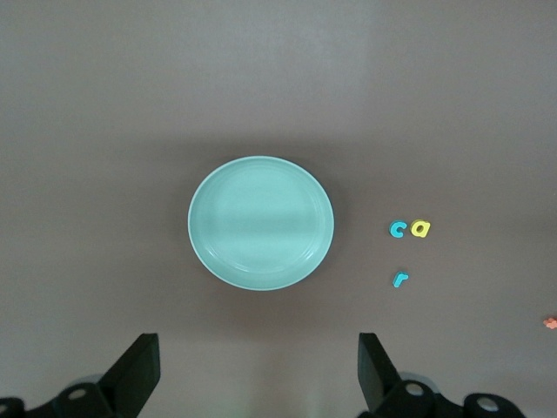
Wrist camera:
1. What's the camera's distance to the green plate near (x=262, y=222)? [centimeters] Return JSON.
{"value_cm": 47.9}
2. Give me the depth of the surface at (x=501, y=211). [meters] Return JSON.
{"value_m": 0.487}
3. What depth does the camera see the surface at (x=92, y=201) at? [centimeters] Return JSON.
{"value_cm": 46.5}
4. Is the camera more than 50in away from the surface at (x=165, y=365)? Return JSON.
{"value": false}
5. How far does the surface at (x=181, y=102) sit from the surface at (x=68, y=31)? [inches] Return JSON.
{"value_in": 5.8}
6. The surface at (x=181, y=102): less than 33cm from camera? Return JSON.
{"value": false}
